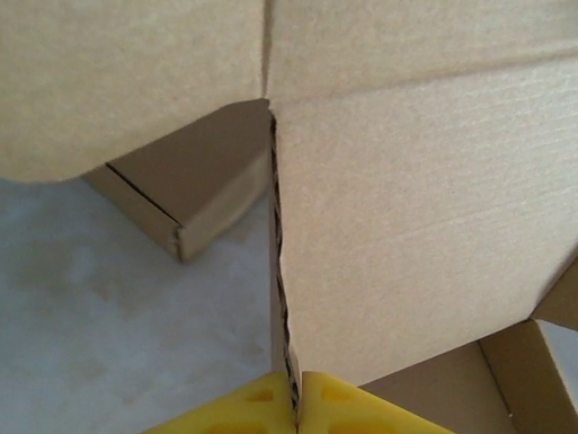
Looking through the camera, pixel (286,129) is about 82 millimeters away.
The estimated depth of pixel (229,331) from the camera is 281 millimeters.
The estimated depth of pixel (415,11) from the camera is 70 millimeters.
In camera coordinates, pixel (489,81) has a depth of 98 millimeters.
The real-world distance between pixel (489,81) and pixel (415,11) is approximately 37 millimeters.
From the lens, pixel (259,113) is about 302 millimeters away.
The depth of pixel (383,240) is 125 millimeters.
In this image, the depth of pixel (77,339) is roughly 259 millimeters.
